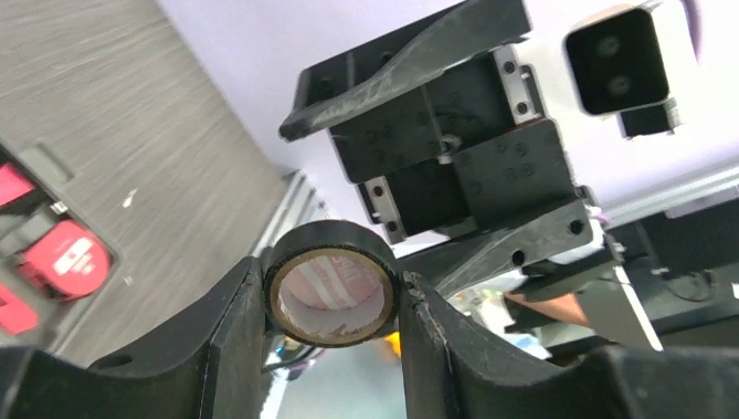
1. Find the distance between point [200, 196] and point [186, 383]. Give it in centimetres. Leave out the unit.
54.9
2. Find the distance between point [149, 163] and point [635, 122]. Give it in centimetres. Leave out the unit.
47.2
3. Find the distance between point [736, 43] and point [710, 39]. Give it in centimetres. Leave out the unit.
3.4
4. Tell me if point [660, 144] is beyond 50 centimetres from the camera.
Yes.
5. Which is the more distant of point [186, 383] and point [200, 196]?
point [200, 196]
